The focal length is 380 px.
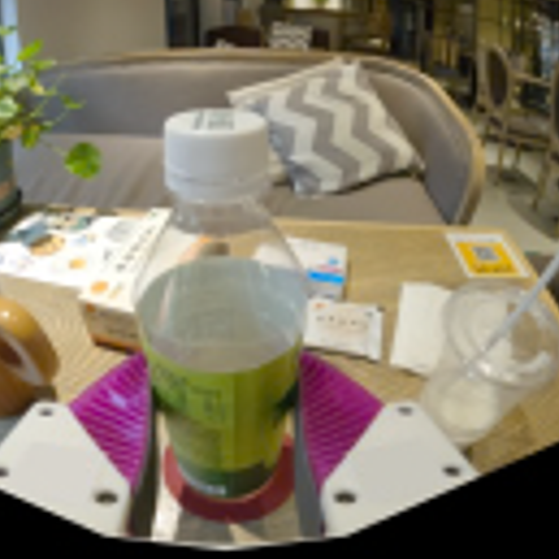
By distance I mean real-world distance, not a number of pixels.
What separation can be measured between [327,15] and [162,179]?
3.738 meters

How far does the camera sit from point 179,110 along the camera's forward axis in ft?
4.103

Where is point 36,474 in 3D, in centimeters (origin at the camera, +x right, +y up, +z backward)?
(-5.3, -4.9, -6.5)

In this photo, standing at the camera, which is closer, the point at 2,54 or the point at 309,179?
the point at 309,179

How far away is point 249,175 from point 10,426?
0.906ft

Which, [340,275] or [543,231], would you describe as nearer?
[340,275]

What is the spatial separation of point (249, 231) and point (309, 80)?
1.164 metres

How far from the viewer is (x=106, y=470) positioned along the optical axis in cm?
7.5

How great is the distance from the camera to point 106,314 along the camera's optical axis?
276 millimetres

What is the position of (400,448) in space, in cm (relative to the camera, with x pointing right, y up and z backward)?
(3.2, -4.5, -8.8)

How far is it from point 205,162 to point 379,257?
0.372 meters

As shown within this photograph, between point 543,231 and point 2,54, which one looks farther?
point 543,231

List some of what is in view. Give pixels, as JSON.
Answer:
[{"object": "clear plastic bottle", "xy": [218, 331]}, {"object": "clear drinking glass", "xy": [487, 366]}]

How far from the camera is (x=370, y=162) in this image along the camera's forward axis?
1029 mm

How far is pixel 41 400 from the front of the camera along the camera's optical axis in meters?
0.246

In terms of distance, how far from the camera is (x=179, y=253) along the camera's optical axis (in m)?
0.093

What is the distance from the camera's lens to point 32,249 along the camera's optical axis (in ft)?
1.306

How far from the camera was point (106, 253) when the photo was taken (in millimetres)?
405
